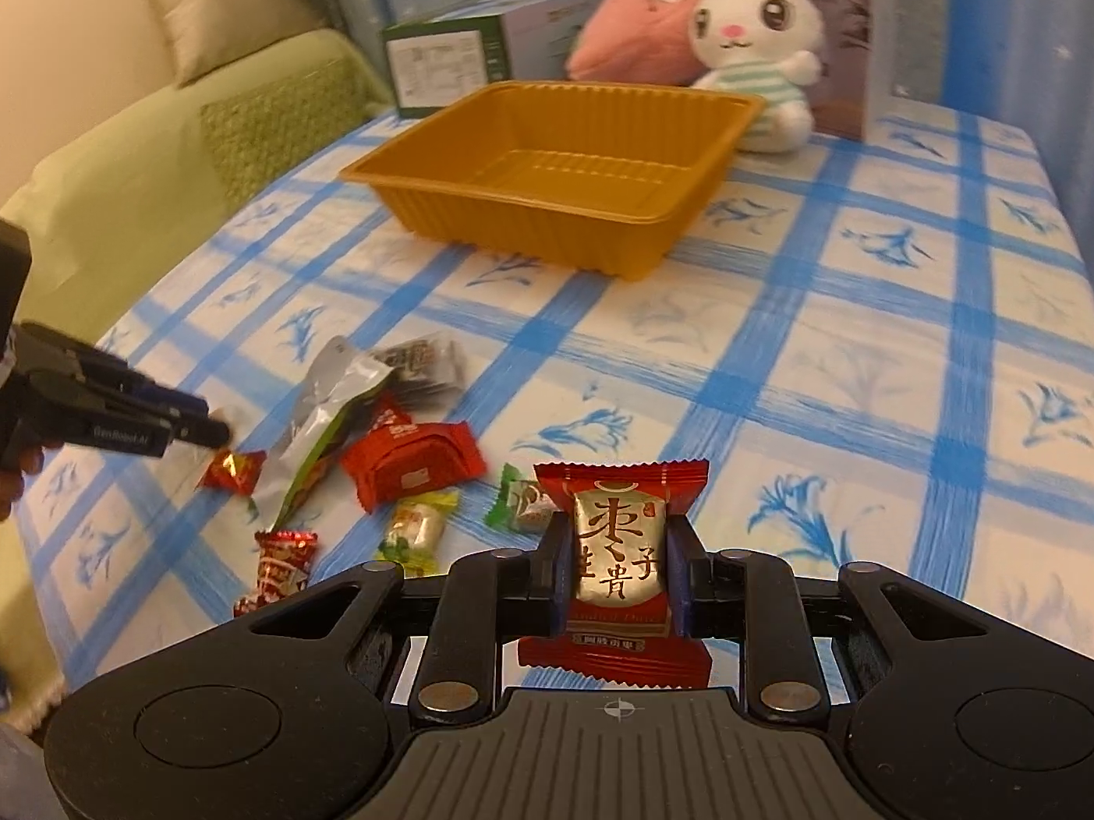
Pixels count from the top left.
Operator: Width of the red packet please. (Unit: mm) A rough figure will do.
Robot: 33 mm.
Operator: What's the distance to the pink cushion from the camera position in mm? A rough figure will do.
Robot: 522 mm.
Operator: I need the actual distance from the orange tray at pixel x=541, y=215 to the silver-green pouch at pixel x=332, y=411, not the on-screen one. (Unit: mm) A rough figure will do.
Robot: 164 mm.
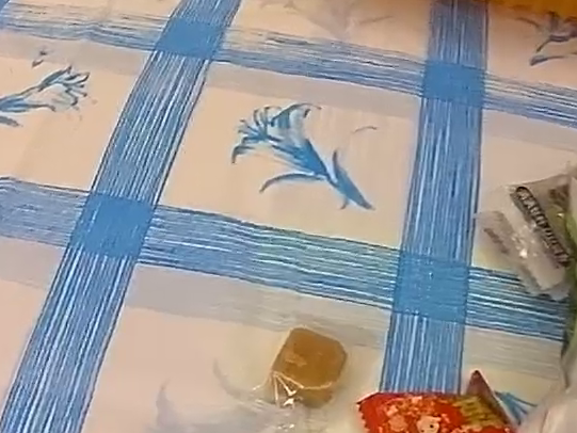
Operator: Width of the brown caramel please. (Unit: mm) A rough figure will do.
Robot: 23 mm.
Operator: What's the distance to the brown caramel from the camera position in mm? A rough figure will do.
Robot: 255 mm.
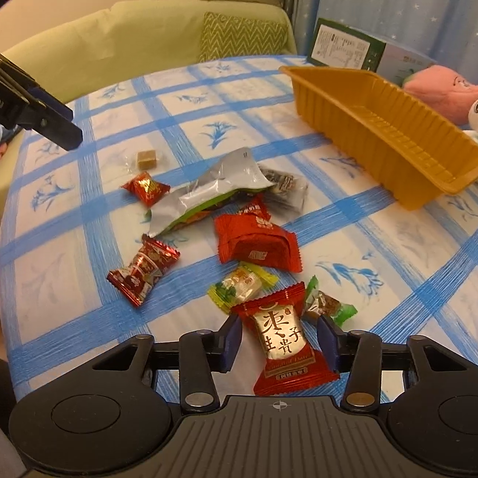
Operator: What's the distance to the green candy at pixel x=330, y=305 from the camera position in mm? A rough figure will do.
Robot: 187 mm.
